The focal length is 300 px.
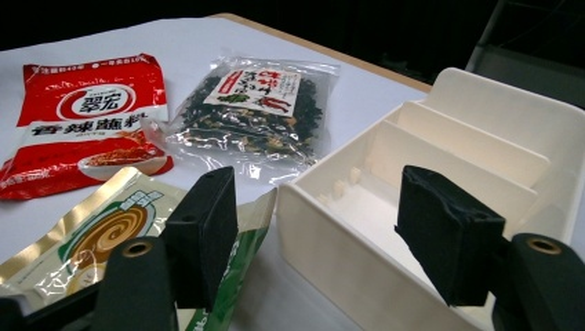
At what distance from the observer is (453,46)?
1886 millimetres

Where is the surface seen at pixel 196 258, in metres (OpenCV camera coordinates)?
(-0.022, 0.021, 0.068)

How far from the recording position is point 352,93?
43.2cm

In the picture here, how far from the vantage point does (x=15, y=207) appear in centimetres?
25.0

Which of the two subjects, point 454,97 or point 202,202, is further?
point 454,97

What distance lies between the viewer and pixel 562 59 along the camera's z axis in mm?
1364

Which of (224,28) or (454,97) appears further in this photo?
(224,28)

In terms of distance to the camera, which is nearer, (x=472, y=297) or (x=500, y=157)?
(x=472, y=297)

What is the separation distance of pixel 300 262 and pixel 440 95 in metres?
0.212

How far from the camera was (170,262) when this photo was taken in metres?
0.069

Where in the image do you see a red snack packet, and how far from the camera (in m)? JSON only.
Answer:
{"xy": [86, 117], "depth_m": 0.341}

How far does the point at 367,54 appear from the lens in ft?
6.350

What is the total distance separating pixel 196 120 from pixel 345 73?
0.265 meters

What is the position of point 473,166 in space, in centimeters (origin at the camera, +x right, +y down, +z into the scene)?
(13.6, 0.0, 22.3)

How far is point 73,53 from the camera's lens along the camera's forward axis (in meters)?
0.478

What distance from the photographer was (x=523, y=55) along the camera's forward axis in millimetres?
1395

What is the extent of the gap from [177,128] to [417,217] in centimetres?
28.0

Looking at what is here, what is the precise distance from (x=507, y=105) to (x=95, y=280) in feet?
1.121

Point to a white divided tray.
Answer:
(442, 171)
